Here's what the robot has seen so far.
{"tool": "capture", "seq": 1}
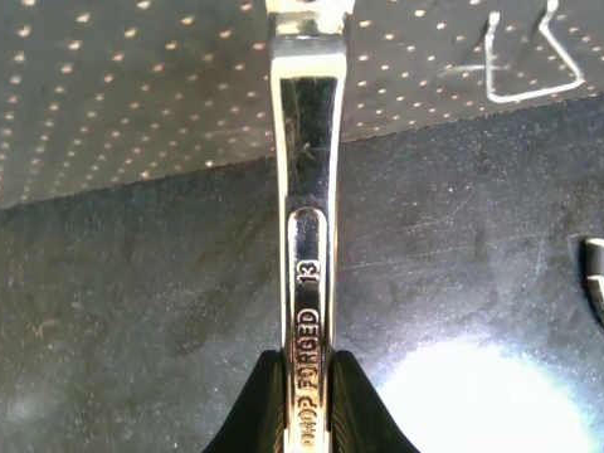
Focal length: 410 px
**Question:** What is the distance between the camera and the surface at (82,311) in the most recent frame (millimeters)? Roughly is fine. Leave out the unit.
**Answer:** 322

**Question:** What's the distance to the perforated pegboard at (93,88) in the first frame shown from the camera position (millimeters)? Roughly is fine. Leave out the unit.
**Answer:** 208

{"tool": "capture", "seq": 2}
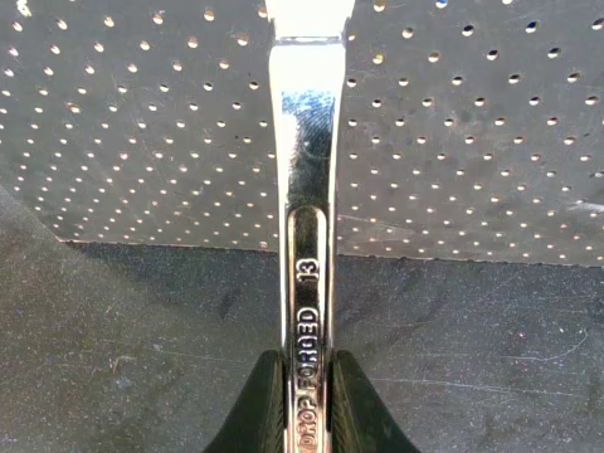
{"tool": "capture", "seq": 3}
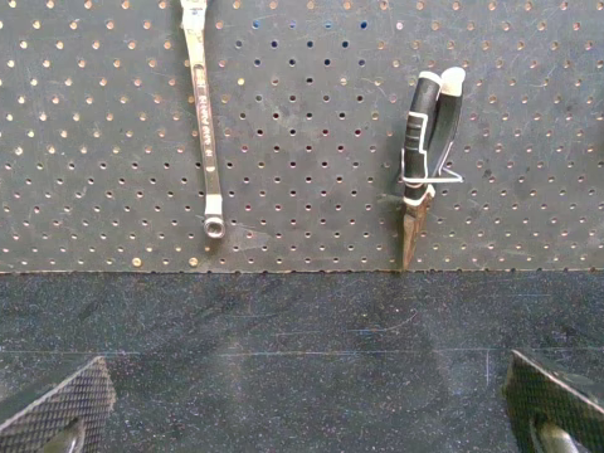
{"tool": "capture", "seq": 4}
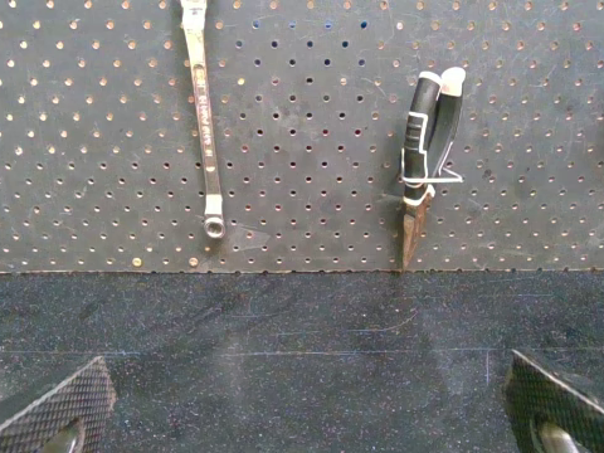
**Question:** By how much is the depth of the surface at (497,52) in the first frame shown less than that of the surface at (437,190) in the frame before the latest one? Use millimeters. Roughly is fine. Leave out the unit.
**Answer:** 117

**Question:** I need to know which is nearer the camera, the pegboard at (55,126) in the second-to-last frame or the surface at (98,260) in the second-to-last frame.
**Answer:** pegboard at (55,126) in the second-to-last frame

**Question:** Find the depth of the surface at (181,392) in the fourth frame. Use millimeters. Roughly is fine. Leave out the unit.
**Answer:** 268

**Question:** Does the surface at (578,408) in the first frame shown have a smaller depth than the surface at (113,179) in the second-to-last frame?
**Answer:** yes

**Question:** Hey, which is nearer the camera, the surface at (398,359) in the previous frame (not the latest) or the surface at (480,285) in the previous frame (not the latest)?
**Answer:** surface at (398,359) in the previous frame (not the latest)

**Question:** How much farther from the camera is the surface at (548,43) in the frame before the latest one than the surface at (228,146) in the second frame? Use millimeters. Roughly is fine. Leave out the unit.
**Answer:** 41

